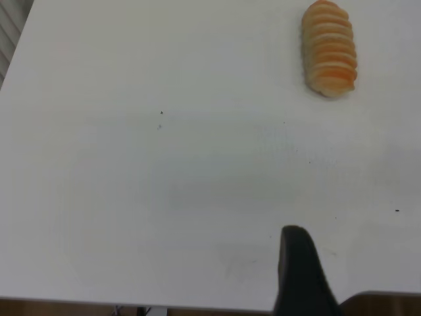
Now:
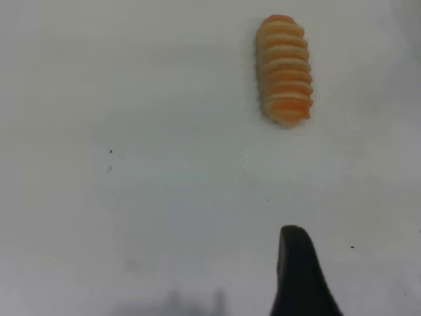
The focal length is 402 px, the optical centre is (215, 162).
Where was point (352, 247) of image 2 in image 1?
[396, 210]
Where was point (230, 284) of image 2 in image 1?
[271, 237]
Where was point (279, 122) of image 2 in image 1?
[323, 93]
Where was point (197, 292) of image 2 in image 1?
[237, 242]
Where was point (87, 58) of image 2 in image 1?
[146, 35]
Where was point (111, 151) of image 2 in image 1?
[161, 112]
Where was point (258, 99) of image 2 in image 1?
[302, 74]
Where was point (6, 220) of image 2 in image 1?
[62, 165]
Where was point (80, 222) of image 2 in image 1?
[130, 171]
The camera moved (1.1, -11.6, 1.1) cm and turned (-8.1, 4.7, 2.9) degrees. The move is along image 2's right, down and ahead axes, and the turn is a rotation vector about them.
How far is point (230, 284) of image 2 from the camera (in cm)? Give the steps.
In image 1: (271, 237)
Lens distortion: small
Corrected for the turn = (271, 237) rotated by (8.1, -4.7, -2.9) degrees = (239, 177)
Parallax in y = 177 - 284 = -107 px
Pixels from centre = 177 - 162 = 15 px
Depth = (focal length * move down - pixels from centre * move ahead) / parallax = (402 * (-11.6) - 15 * 1.1) / (-107) = (-4663.2 - 16.5) / (-107) = -4679.7 / (-107) = 43.7 cm
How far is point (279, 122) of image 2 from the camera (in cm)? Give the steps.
In image 1: (323, 93)
Lens distortion: small
Corrected for the turn = (323, 93) rotated by (8.1, -4.7, -2.9) degrees = (286, 30)
Parallax in y = 30 - 122 = -92 px
Pixels from centre = 30 - 162 = -132 px
Depth = (focal length * move down - pixels from centre * move ahead) / parallax = (402 * (-11.6) - (-132) * 1.1) / (-92) = (-4663.2 - (-145.2)) / (-92) = -4518 / (-92) = 49.1 cm
